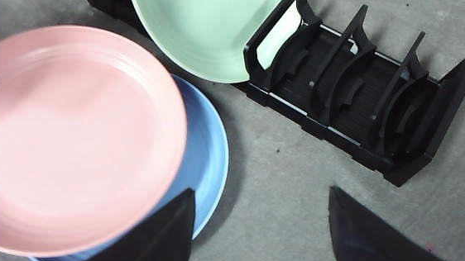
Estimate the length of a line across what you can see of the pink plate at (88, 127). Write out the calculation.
True span: about 18.3 cm
Opposite edges: (87, 27), (87, 249)
Span in pixels = 249 - 27 = 222 px
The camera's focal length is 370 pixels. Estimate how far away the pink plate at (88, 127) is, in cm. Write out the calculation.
Depth = focal length * true span / span in pixels = 370 * 18.3 / 222 = 30.5 cm
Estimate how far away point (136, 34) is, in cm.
42.8
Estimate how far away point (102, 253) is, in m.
0.08
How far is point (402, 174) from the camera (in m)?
0.33
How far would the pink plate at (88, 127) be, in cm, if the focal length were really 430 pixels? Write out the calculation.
Depth = focal length * true span / span in pixels = 430 * 18.3 / 222 = 35.4 cm
